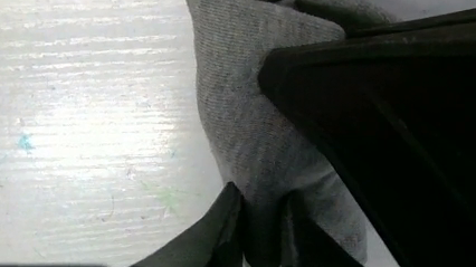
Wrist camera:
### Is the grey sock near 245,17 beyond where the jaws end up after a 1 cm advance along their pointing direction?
Yes

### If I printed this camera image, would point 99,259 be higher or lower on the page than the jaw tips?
Lower

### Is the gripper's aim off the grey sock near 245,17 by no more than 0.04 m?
No

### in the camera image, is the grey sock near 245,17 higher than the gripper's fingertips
Yes

